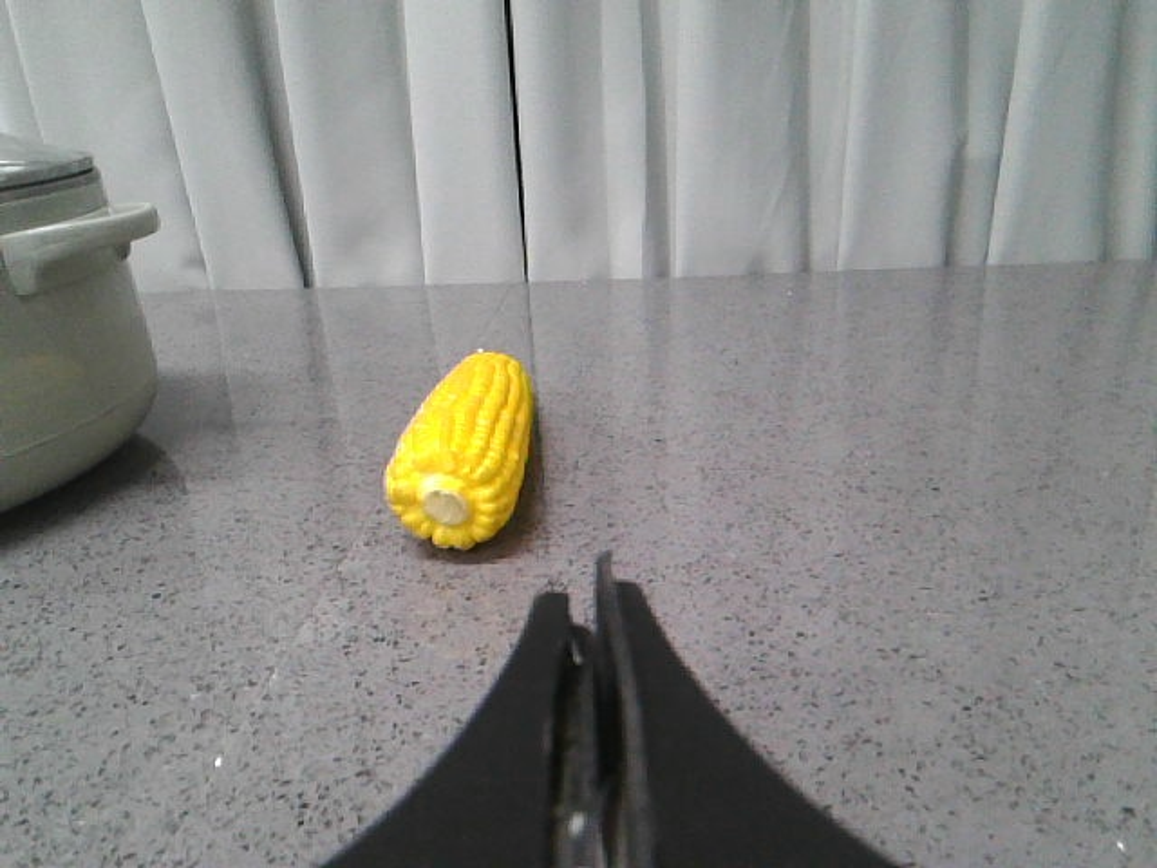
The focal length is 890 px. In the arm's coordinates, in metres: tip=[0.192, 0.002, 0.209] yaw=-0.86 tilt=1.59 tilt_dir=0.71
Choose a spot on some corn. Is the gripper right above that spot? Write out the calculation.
Corn: at (461, 449)
Going straight down, the gripper lands: below the image
Gap right in the image ≈ -0.050 m
Gap up in the image ≈ 0.210 m
Image right, in the arm's axes = (cos(yaw), sin(yaw)) = (cos(-0.86), sin(-0.86)) = (0.652, -0.758)
Image up, in the arm's axes = (-sin(yaw), cos(yaw)) = (0.758, 0.652)
Move = gap right · image right + gap up · image up = -0.050 · (0.652, -0.758) + 0.210 · (0.758, 0.652) = (0.127, 0.175) m
New position = tip + move = (0.192, 0.002) + (0.127, 0.175) = (0.319, 0.177) m
Length of the move = √(0.127² + 0.175²) = 0.216 m
Lined up (within 0.02 m)? 0.216 ≥ 0.02, so no
